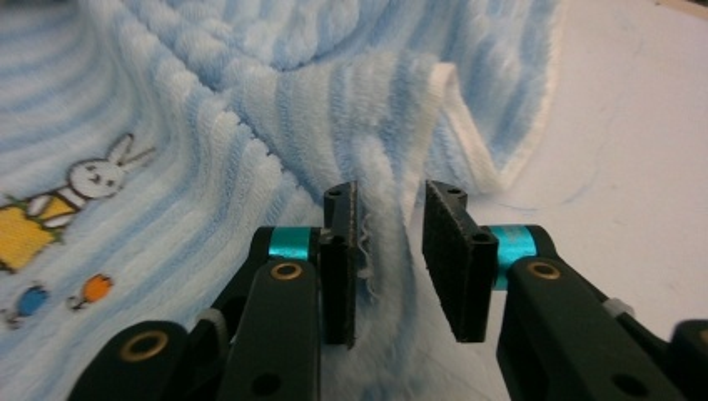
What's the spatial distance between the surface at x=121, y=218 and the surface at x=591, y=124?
approx. 18.5 cm

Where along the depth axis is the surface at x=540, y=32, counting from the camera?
approx. 13.7 cm

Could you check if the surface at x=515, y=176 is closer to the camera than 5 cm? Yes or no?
no

